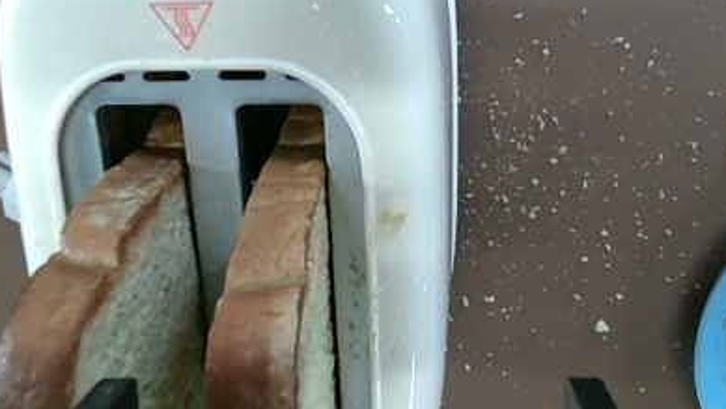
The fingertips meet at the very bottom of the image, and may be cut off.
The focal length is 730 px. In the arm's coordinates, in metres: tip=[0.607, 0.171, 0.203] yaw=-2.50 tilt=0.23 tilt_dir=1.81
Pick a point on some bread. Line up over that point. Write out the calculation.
Bread: at (271, 355)
Where the gripper would land: (378, 286)
Error right in the picture ≈ -0.015 m
Error up in the picture ≈ 0.019 m (measured parallel to the ground, though from here the point appears below the landing spot)
Picture right, in the arm's axes = (cos(yaw), sin(yaw)) = (cos(-2.50), sin(-2.50)) = (-0.801, -0.598)
Picture up, in the arm's axes = (-sin(yaw), cos(yaw)) = (0.598, -0.801)
Move = error right * picture right + error up * picture up = -0.015 * (-0.801, -0.598) + 0.019 * (0.598, -0.801) = (0.023, -0.006) m
New position = tip + move = (0.607, 0.171) + (0.023, -0.006) = (0.630, 0.165) m
Distance to move = sqrt(0.023^2 + (-0.006)^2) = 0.024 m
Lined up to begin with (within 0.02 m)? 0.024 >= 0.02, so no
